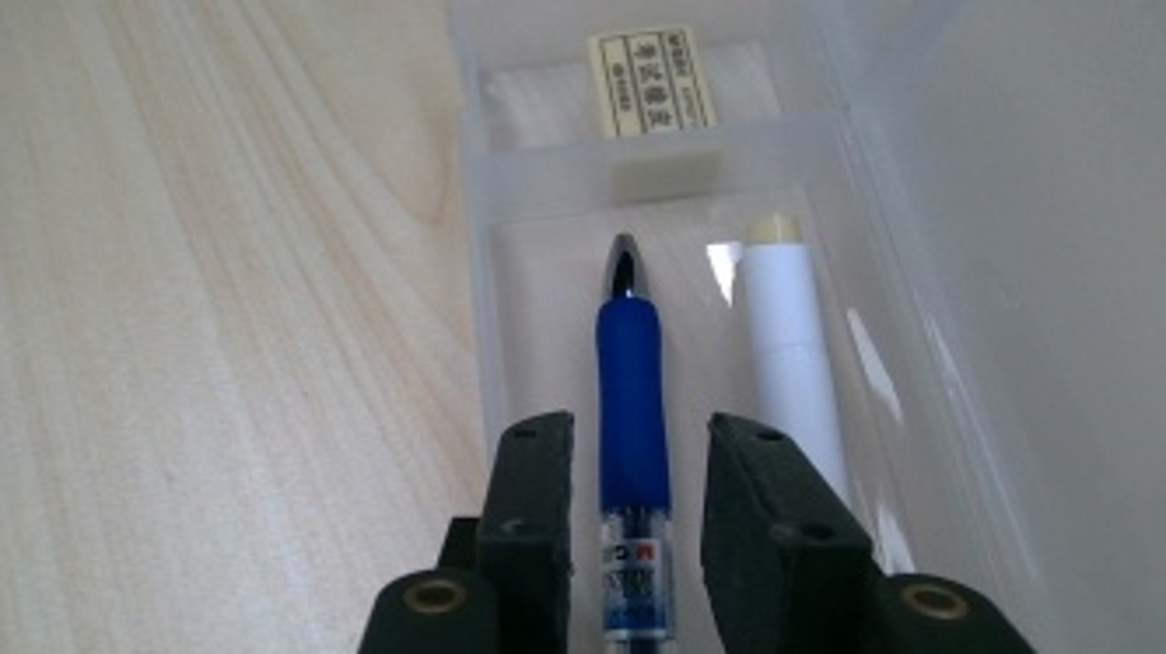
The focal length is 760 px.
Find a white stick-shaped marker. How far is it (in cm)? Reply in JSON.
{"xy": [800, 340], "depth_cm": 13.0}
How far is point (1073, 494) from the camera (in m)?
0.131
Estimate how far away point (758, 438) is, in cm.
8.9
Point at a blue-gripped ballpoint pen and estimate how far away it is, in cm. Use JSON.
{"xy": [628, 393], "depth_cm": 12.9}
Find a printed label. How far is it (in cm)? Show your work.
Location: (653, 78)
Edge pixels: (597, 88), (701, 75)
Span in pixels = √((701 - 597)² + (88 - 75)²) = 105 px
Physical span ≈ 2.1 cm
Distance = focal length · physical span / span in pixels = 760 · 2.1 / 105 = 15.2 cm
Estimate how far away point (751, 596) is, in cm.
7.9
